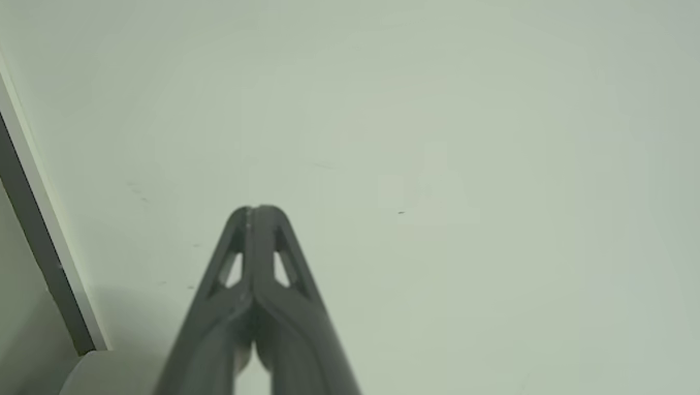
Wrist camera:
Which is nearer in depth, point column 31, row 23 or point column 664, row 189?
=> point column 31, row 23
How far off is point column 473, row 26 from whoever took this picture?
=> 23.2 in
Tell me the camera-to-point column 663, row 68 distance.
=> 24.7 in
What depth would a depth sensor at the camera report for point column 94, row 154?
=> 25.1 in
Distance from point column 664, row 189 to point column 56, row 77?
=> 30.6 in
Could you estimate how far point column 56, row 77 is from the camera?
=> 22.8 in
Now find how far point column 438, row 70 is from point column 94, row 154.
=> 17.9 in
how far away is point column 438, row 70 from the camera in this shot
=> 24.0 in
